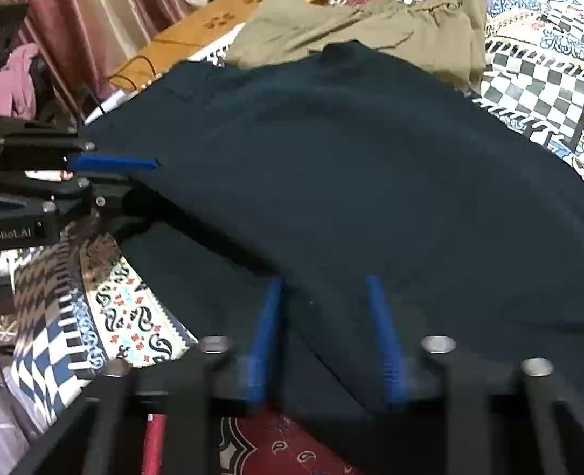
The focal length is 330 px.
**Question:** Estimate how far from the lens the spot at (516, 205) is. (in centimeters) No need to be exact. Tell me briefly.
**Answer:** Relative to the camera, the spot at (516, 205) sits at a depth of 13 centimeters.

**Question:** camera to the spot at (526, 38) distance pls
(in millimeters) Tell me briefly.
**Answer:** Relative to the camera, the spot at (526, 38) sits at a depth of 219 millimeters.

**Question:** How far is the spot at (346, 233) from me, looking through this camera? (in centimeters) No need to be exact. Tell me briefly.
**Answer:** The distance from the camera to the spot at (346, 233) is 14 centimeters.

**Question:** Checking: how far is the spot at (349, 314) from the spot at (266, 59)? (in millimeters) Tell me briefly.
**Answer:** Going straight from the spot at (349, 314) to the spot at (266, 59) covers 329 millimeters.

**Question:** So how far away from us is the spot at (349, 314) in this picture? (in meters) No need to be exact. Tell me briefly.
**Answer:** The estimated depth of the spot at (349, 314) from the camera is 0.12 meters.

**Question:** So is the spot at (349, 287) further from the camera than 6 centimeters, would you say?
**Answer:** Yes

